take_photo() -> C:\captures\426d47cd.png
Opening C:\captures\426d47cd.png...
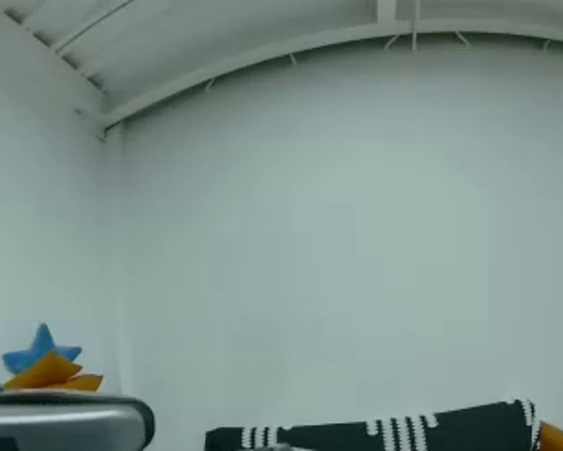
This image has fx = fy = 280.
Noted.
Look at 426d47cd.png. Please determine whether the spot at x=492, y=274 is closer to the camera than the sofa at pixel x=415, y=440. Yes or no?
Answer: no
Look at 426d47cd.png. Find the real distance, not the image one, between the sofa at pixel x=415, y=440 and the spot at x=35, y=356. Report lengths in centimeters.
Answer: 178.0
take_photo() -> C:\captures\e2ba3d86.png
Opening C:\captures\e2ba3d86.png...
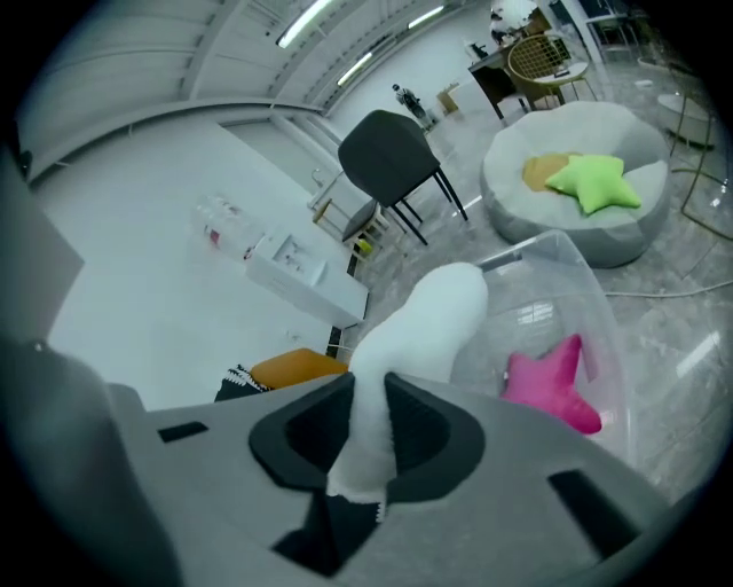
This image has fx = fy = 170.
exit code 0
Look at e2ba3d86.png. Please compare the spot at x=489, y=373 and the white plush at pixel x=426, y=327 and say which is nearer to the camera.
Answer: white plush at pixel x=426, y=327
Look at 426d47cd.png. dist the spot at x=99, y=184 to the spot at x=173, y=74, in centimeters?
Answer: 90.7
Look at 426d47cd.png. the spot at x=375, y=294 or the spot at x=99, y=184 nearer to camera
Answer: spot at x=375, y=294
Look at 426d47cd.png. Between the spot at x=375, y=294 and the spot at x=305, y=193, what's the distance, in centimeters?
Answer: 62.2
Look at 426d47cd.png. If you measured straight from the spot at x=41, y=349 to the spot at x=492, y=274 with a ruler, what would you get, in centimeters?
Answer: 217.1
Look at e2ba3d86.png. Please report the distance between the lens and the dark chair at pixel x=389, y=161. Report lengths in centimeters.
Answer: 71.6
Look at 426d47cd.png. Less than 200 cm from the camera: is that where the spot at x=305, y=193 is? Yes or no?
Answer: yes
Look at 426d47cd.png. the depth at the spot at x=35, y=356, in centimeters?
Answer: 90.8
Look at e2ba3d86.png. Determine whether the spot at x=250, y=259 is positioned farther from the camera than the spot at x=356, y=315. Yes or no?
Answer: no
